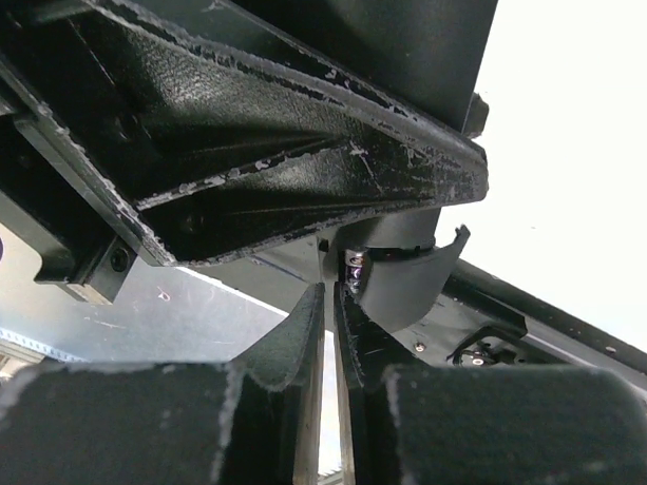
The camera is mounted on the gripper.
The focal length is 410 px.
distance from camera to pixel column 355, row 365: 7.6 cm
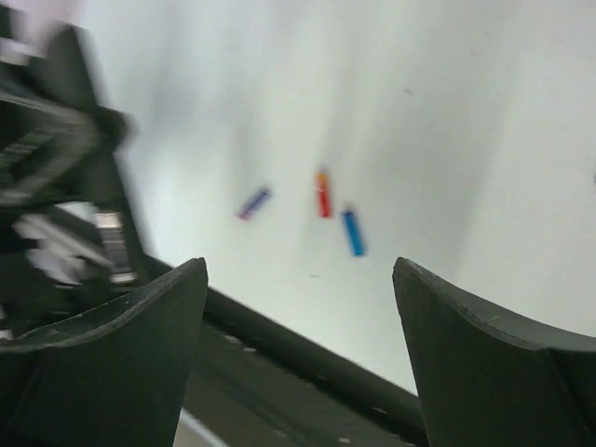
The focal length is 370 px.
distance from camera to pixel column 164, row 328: 10.5 cm
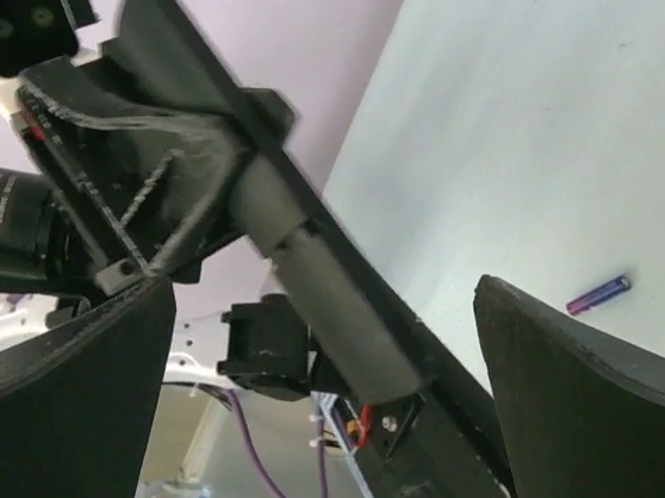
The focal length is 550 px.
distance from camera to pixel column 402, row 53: 66.6 cm
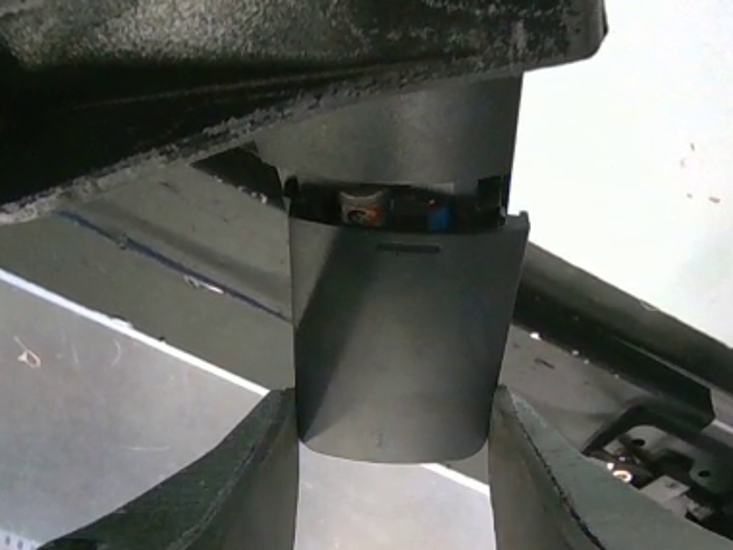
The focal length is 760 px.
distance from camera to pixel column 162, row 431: 46.6 cm
